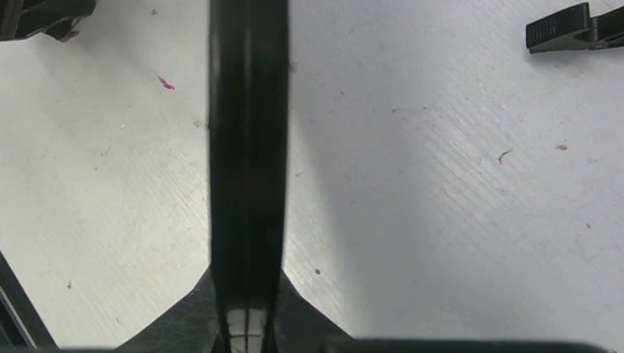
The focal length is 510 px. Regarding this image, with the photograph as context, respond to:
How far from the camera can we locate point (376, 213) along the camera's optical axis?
1.002ft

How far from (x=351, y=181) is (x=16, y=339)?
28.7cm

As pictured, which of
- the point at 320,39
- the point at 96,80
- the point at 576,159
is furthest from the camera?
the point at 96,80

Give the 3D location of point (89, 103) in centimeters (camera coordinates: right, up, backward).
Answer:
(-17.0, 5.6, -37.3)

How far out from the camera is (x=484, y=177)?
0.29 meters

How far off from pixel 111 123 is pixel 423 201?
228mm

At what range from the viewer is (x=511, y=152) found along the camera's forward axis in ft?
0.95

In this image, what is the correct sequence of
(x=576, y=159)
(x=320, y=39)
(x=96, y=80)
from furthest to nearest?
(x=96, y=80) → (x=320, y=39) → (x=576, y=159)

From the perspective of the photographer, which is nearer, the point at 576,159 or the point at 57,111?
the point at 576,159

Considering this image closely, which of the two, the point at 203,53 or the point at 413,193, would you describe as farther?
the point at 203,53

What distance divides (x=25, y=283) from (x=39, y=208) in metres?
0.06

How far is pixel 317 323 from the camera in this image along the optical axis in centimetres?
9.3

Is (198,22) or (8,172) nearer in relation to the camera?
(198,22)

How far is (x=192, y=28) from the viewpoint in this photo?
35.6 centimetres

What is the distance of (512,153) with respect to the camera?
0.953 feet

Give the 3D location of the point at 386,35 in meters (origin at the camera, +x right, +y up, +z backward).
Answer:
(0.044, 0.085, -0.318)

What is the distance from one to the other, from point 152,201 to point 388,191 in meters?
0.16

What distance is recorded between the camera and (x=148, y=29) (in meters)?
0.37

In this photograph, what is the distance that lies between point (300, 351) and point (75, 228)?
1.099 ft

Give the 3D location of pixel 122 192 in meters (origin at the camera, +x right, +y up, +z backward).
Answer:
(-0.138, -0.011, -0.355)

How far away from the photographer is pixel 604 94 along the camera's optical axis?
28.3 centimetres

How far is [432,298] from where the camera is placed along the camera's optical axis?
0.954 feet

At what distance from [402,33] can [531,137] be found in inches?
3.74
